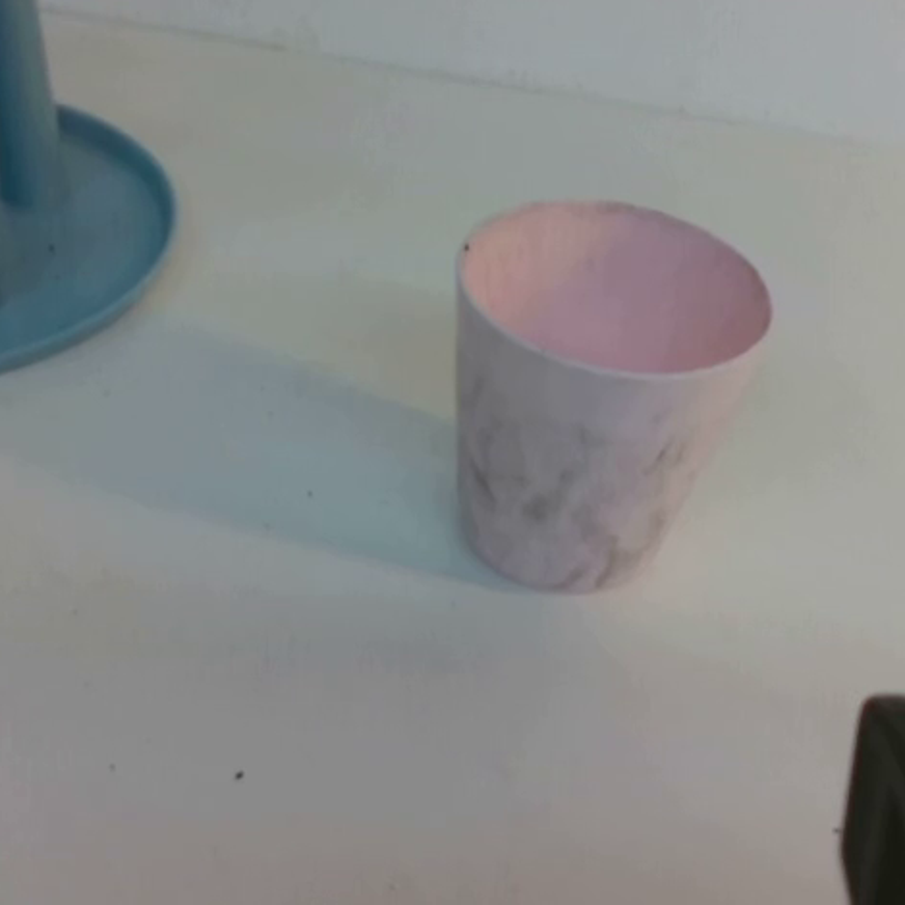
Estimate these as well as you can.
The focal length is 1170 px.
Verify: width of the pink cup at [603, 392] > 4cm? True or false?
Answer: true
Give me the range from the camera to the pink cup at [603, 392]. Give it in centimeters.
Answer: 25.3cm
